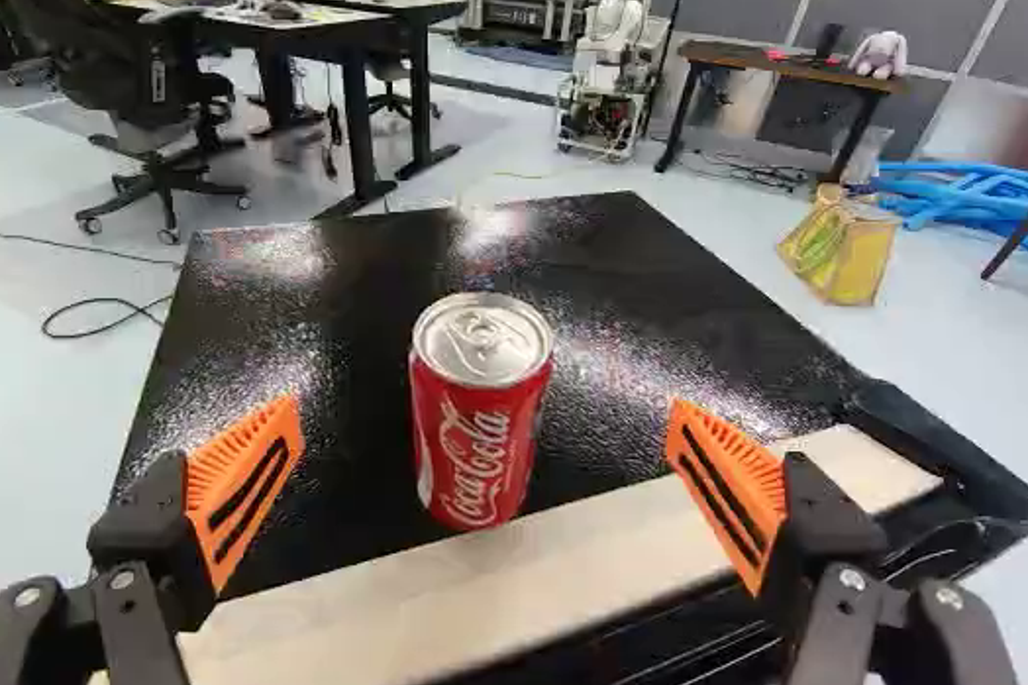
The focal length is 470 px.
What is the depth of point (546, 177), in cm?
265.4
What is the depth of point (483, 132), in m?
3.183
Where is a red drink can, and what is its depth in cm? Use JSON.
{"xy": [479, 426], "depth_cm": 18.3}
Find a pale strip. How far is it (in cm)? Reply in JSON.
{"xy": [424, 607], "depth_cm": 19.9}
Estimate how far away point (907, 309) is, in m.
1.846
